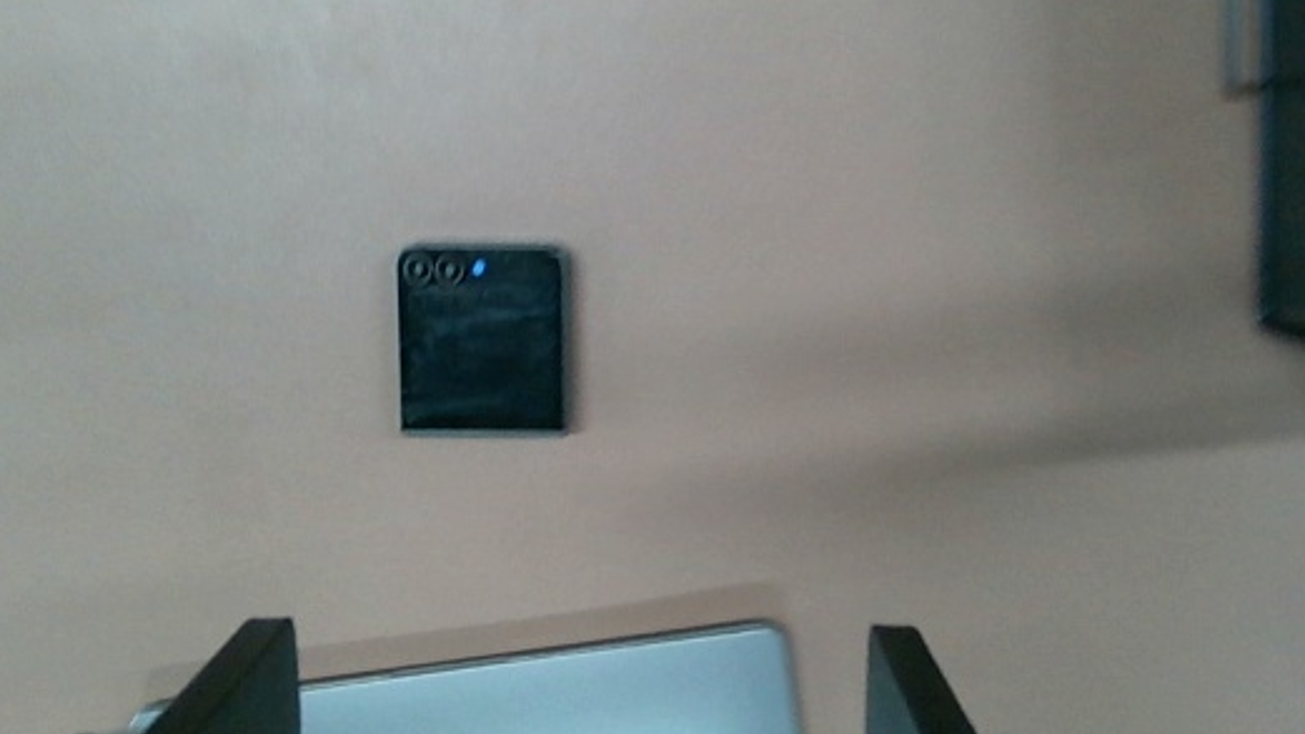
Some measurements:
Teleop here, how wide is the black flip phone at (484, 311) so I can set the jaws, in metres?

0.073 m

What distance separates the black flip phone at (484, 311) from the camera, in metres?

0.417 m

